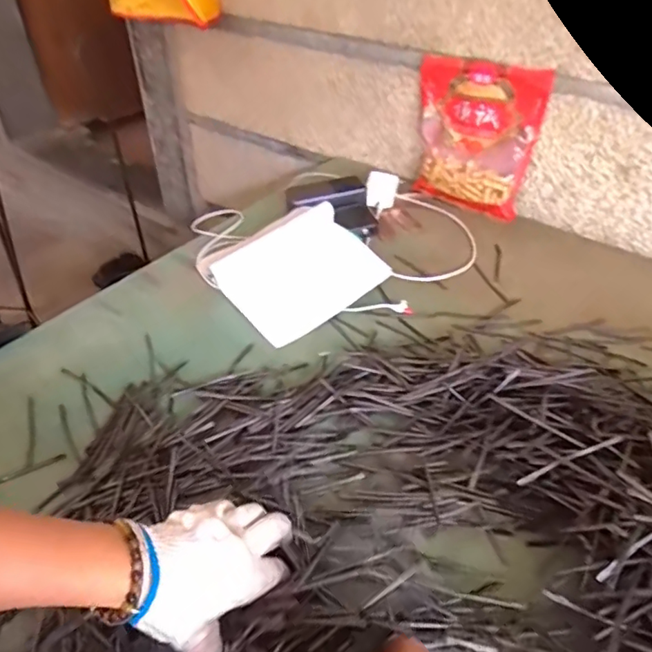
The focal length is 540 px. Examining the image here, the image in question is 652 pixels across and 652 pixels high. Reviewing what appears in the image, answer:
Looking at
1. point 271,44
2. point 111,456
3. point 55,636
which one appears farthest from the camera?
point 271,44

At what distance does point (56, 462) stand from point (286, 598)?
0.972ft

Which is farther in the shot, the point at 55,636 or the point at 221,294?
the point at 221,294

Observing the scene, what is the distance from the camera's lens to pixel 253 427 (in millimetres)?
564

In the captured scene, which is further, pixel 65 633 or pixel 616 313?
pixel 616 313

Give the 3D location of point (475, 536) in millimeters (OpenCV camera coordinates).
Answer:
(136, 192, 492)

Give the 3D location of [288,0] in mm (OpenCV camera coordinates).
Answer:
(-70, -606, 1004)

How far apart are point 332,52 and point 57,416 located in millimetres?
791

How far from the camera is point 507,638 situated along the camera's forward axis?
417mm

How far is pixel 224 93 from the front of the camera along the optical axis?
1.23 metres

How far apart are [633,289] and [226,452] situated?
2.059 feet

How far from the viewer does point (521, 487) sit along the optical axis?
0.50 metres

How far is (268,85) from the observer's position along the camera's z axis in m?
1.13

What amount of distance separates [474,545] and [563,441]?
0.412 ft

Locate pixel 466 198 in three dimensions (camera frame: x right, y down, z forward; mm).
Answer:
(243, -221, 934)

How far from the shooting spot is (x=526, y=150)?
34.29 inches

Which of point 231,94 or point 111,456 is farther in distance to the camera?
point 231,94

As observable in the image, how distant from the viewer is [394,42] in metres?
0.92

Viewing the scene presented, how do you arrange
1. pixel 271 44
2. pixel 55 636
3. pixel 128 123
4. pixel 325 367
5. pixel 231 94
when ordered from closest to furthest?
pixel 55 636, pixel 325 367, pixel 271 44, pixel 231 94, pixel 128 123

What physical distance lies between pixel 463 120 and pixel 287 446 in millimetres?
644

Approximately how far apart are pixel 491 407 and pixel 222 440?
278 millimetres

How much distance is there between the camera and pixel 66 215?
1.83m

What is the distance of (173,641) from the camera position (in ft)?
1.14
